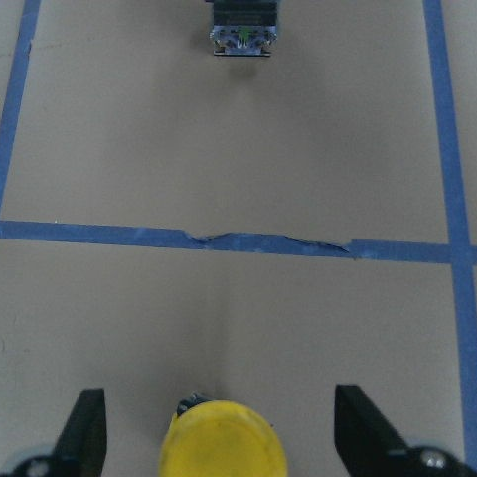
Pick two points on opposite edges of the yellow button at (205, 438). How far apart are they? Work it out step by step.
Physical span ≈ 4.4 cm
Edge pixels: (165, 438), (278, 438)
Apparent span = 278 - 165 = 113 px
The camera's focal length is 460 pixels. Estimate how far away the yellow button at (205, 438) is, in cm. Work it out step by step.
Depth = focal length · physical span / apparent span = 460 · 4.4 / 113 = 17.9 cm
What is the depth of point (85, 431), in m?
0.12
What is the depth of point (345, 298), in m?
0.22
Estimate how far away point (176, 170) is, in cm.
24.6
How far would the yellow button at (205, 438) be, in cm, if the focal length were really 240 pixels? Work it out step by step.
Depth = focal length · physical span / apparent span = 240 · 4.4 / 113 = 9.3 cm
